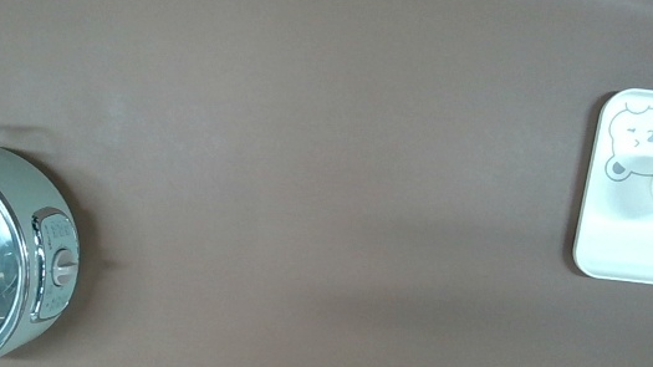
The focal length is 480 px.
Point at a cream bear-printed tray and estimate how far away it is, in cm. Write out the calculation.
Location: (620, 245)
Edge pixels: (619, 93), (619, 279)
Span in pixels = 279 - 93 = 186 px
Real span: about 21.9 cm
Depth = focal length * real span / span in pixels = 480 * 21.9 / 186 = 56.5 cm
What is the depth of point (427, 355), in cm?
60.6
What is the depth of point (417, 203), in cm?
58.2
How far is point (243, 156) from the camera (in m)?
0.581
